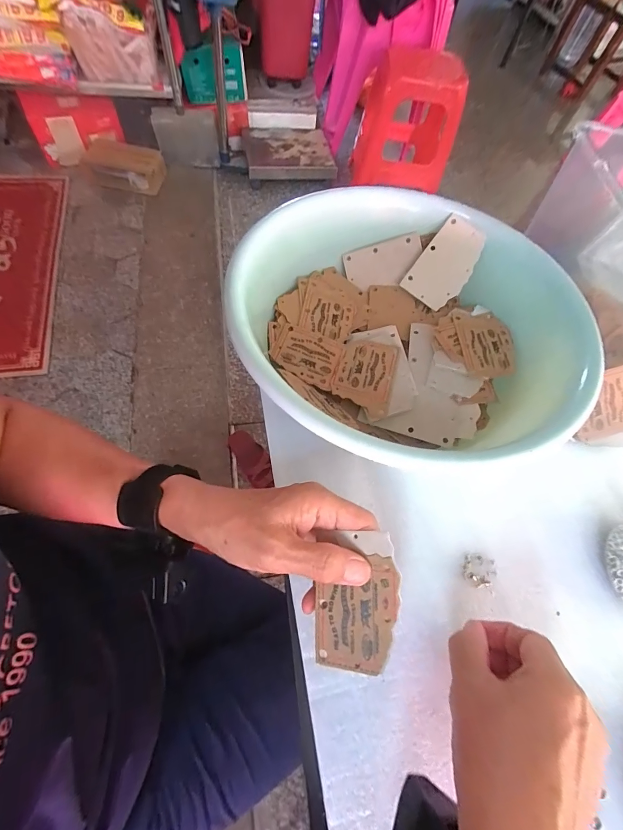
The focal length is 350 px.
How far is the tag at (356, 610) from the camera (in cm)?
22.6
